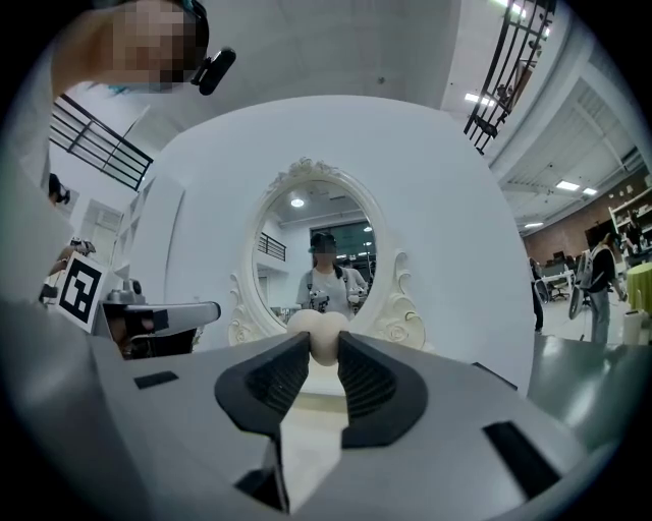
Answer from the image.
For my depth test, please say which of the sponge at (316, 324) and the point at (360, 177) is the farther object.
point at (360, 177)
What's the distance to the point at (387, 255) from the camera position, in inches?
17.2
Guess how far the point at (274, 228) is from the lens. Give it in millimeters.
602
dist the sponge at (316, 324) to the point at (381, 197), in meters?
0.499
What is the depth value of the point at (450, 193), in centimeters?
46.8
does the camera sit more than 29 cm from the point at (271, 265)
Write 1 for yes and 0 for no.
1
